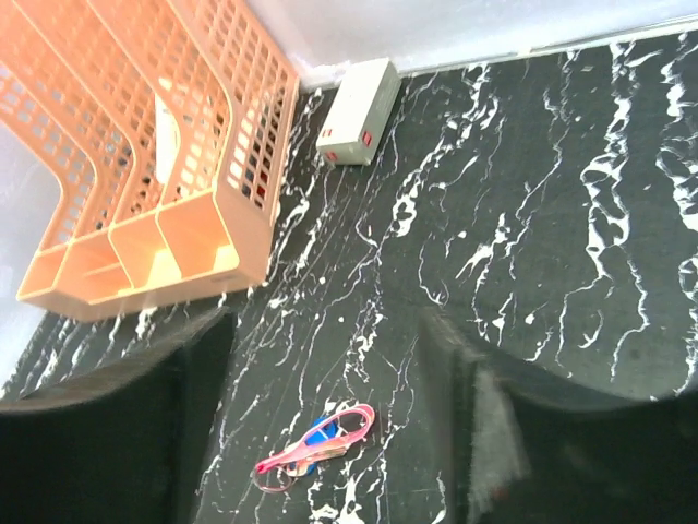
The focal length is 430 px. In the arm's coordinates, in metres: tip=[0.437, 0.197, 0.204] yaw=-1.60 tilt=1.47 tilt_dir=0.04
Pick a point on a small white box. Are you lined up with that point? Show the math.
Small white box: at (360, 111)
Where the gripper would land if it went straight down: (476, 420)
Offset right in the image: about -0.056 m
Offset up in the image: about 0.302 m
Image right, in the arm's axes = (cos(yaw), sin(yaw)) = (cos(-1.60), sin(-1.60)) = (-0.029, -1.000)
Image up, in the arm's axes = (-sin(yaw), cos(yaw)) = (1.000, -0.029)
Move = offset right * image right + offset up * image up = -0.056 * (-0.029, -1.000) + 0.302 * (1.000, -0.029) = (0.304, 0.047) m
New position = tip + move = (0.437, 0.197) + (0.304, 0.047) = (0.741, 0.244) m
Length of the move = sqrt(0.304^2 + 0.047^2) = 0.308 m
Lined up (within 0.02 m)? 0.308 >= 0.02, so no
